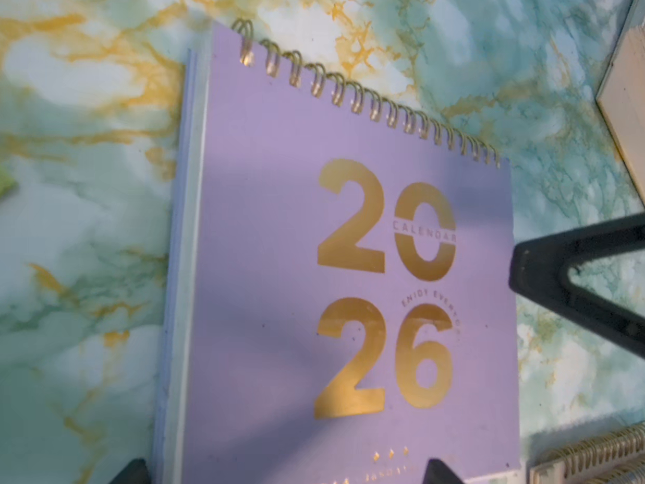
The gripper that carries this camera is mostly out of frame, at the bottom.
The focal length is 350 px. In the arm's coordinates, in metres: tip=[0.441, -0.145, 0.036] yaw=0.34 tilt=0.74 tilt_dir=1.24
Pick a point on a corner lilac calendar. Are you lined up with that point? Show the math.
Corner lilac calendar: at (340, 365)
Going straight down, the gripper lands at: (263, 465)
Offset right in the image: about 0.028 m
Offset up in the image: about 0.025 m
Image right, in the arm's axes = (cos(yaw), sin(yaw)) = (cos(0.34), sin(0.34)) = (0.943, 0.333)
Image up, in the arm's axes = (-sin(yaw), cos(yaw)) = (-0.333, 0.943)
Move = offset right * image right + offset up * image up = 0.028 * (0.943, 0.333) + 0.025 * (-0.333, 0.943) = (0.018, 0.033) m
Goal = tip + move = (0.441, -0.145) + (0.018, 0.033) = (0.459, -0.112) m
Length of the move = sqrt(0.018^2 + 0.033^2) = 0.038 m
Lined up (within 0.02 m)? 0.038 >= 0.02, so no
